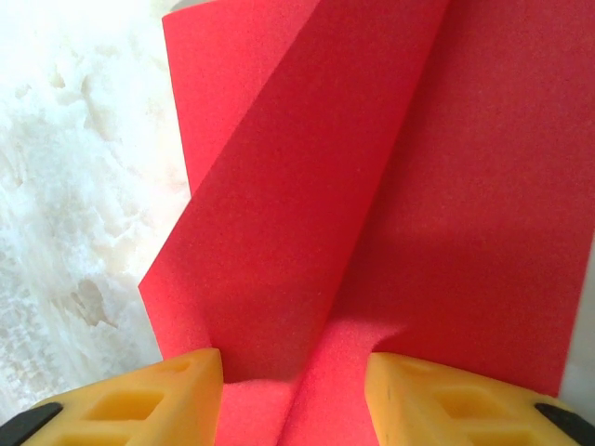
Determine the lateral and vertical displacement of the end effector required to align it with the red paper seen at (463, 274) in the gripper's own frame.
31 mm to the right, 34 mm up
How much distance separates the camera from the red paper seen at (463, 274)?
70 mm
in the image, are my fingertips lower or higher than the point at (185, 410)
higher
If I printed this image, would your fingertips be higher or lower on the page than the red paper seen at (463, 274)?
lower
